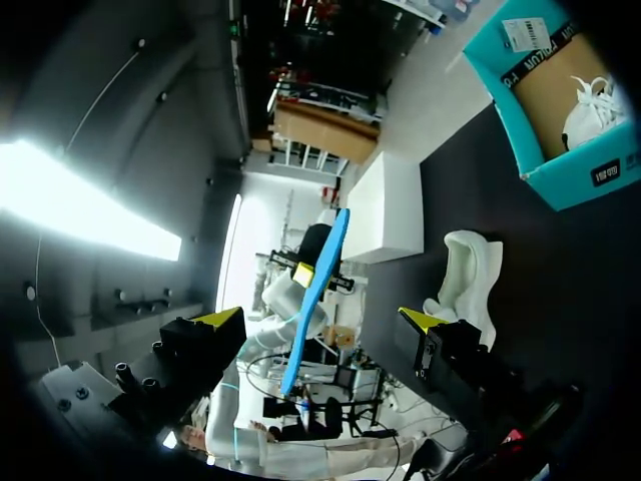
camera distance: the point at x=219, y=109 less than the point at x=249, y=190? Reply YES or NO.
YES
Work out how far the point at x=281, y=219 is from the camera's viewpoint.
approx. 4.99 meters
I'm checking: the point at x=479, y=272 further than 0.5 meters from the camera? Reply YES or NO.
NO
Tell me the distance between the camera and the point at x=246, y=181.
approx. 5.00 meters
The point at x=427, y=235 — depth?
approx. 0.56 meters
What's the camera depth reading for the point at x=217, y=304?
approx. 4.43 meters
